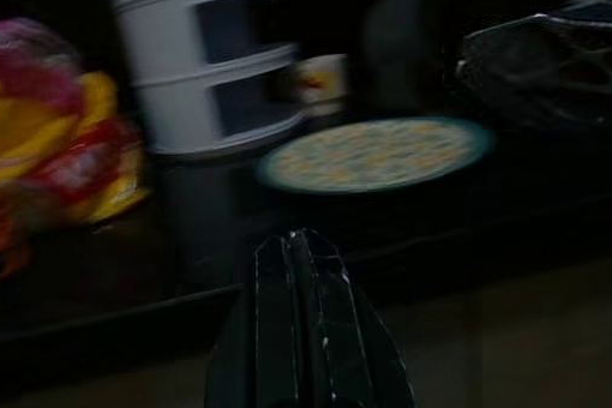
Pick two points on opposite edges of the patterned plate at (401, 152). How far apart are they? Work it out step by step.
Actual size: about 21.5 cm
Opposite edges: (259, 170), (491, 141)
Size in pixels = sqrt((491 - 259)^2 + (170 - 141)^2) = 234 px
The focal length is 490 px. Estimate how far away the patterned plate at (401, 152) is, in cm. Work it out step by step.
Distance from the camera = focal length * actual size / size in pixels = 490 * 21.5 / 234 = 45.0 cm
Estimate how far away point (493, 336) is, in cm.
39.4
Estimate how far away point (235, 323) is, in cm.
7.9
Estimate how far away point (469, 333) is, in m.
0.39
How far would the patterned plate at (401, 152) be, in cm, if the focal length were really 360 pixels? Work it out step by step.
Distance from the camera = focal length * actual size / size in pixels = 360 * 21.5 / 234 = 33.1 cm
